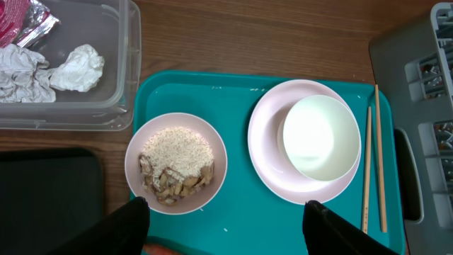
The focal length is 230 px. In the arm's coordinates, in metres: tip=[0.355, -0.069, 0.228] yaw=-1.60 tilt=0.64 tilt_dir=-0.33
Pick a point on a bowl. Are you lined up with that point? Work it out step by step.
Bowl: pixel (194, 202)
Spot straight below the gripper: (191, 178)
Error right in the picture ≈ 0.004 m
Error up in the picture ≈ -0.028 m
Picture right, in the arm's axes = (cos(yaw), sin(yaw)) = (cos(-1.60), sin(-1.60)) = (-0.029, -1.000)
Picture up, in the arm's axes = (-sin(yaw), cos(yaw)) = (1.000, -0.029)
Move = error right × picture right + error up × picture up = 0.004 × (-0.029, -1.000) + (-0.028) × (1.000, -0.029) = (-0.028, -0.003) m
Goal = tip + move = (0.355, -0.069) + (-0.028, -0.003) = (0.327, -0.072) m
Distance to move = √((-0.028)² + (-0.003)²) = 0.028 m
Lined up (within 0.02 m)? 0.028 ≥ 0.02, so no
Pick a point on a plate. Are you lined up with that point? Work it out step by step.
Plate: pixel (298, 188)
Spot straight below the gripper: (191, 178)
Error right in the picture ≈ 0.161 m
Error up in the picture ≈ -0.017 m
Picture right, in the arm's axes = (cos(yaw), sin(yaw)) = (cos(-1.60), sin(-1.60)) = (-0.029, -1.000)
Picture up, in the arm's axes = (-sin(yaw), cos(yaw)) = (1.000, -0.029)
Move = error right × picture right + error up × picture up = 0.161 × (-0.029, -1.000) + (-0.017) × (1.000, -0.029) = (-0.022, -0.161) m
Goal = tip + move = (0.355, -0.069) + (-0.022, -0.161) = (0.333, -0.230) m
Distance to move = √((-0.022)² + (-0.161)²) = 0.162 m
Lined up (within 0.02 m)? 0.162 ≥ 0.02, so no
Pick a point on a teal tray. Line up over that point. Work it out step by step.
Teal tray: pixel (248, 223)
Spot straight below the gripper: (191, 178)
Error right in the picture ≈ 0.084 m
Error up in the picture ≈ -0.065 m
Picture right, in the arm's axes = (cos(yaw), sin(yaw)) = (cos(-1.60), sin(-1.60)) = (-0.029, -1.000)
Picture up, in the arm's axes = (-sin(yaw), cos(yaw)) = (1.000, -0.029)
Move = error right × picture right + error up × picture up = 0.084 × (-0.029, -1.000) + (-0.065) × (1.000, -0.029) = (-0.067, -0.082) m
Goal = tip + move = (0.355, -0.069) + (-0.067, -0.082) = (0.288, -0.151) m
Distance to move = √((-0.067)² + (-0.082)²) = 0.106 m
Lined up before moving (within 0.02 m)? 0.106 ≥ 0.02, so no
